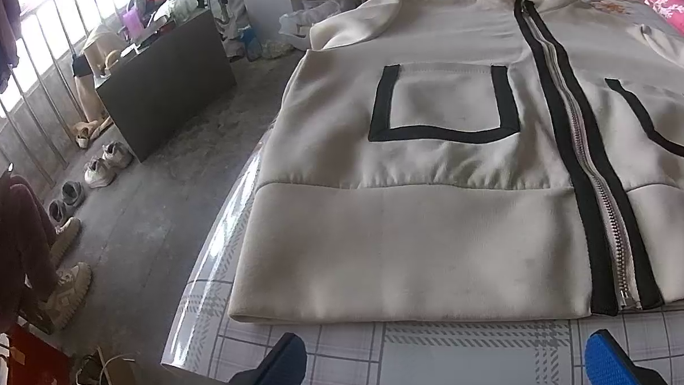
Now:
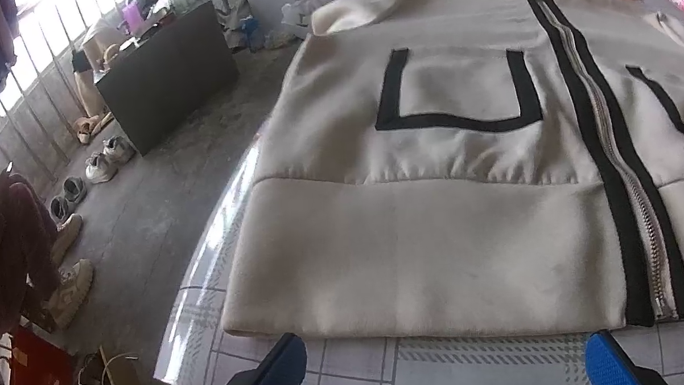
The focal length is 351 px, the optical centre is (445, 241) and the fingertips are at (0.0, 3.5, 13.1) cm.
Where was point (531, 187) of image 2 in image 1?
[507, 191]
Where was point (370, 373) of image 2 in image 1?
[359, 354]
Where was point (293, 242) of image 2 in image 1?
[293, 240]
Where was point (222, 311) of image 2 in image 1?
[228, 300]
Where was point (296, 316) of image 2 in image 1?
[295, 304]
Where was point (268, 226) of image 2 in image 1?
[270, 225]
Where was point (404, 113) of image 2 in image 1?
[394, 125]
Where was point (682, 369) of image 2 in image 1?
[648, 357]
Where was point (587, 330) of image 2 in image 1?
[555, 317]
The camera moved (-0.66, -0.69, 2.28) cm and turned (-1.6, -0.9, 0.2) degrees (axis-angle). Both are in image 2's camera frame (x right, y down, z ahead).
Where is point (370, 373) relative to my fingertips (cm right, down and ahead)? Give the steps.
In image 1: (359, 354)
Lens distortion: small
With the camera's turn undone = (359, 354) rotated by (1.6, 0.9, -0.2) degrees = (366, 343)
Disparity in y = 343 − 373 = -30 px
Pixels from centre = 343 − 241 = 102 px
Depth = (focal length × move down − pixels from centre × move ahead) ÷ disparity = (351 × (-0.69) − 102 × 2.28) ÷ (-30) = (-242.19 − 232.56) ÷ (-30) = -474.75 ÷ (-30) = 15.8 cm
Right of the camera ≈ -3.7 cm
Down from the camera ≈ 6.4 cm
From the fingertips = (right, down, depth) − fingertips = (-3.7, 6.4, 15.8) − (0.0, 3.5, 13.1) = (-3.7, 2.9, 2.7) cm
Between the fingers? no
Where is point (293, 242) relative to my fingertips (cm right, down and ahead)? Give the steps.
In image 1: (293, 240)
Lens distortion: too large to triangulate
Depth by eye ≈ 16.5 cm
Right of the camera ≈ -7.7 cm
Down from the camera ≈ 0.1 cm
From the fingertips = (right, down, depth) − fingertips = (-7.7, 0.1, 16.5) − (0.0, 3.5, 13.1) = (-7.7, -3.4, 3.4) cm
Between the fingers? no
